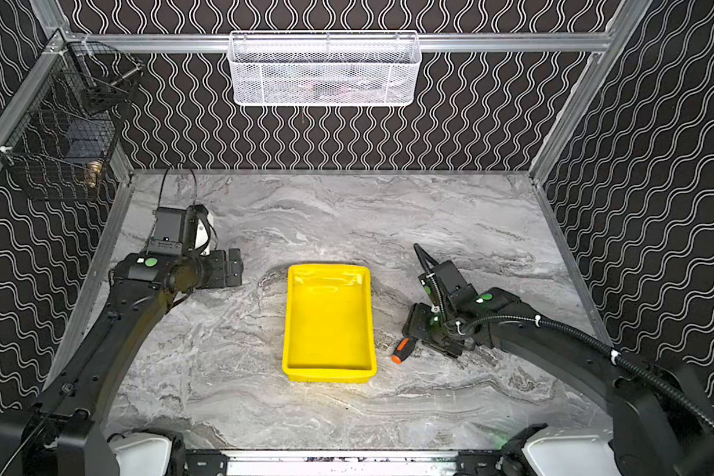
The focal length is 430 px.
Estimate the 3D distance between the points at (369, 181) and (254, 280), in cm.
43.9
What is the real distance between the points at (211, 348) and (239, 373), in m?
0.083
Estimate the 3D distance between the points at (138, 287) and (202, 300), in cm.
44.8
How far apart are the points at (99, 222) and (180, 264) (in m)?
0.660
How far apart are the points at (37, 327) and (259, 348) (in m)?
0.451
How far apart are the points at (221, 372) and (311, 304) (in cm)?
23.6
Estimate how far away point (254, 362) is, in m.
0.892
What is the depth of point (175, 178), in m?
1.221
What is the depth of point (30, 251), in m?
0.854
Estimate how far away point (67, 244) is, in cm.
97.9
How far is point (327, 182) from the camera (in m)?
1.215
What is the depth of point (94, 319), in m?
0.951
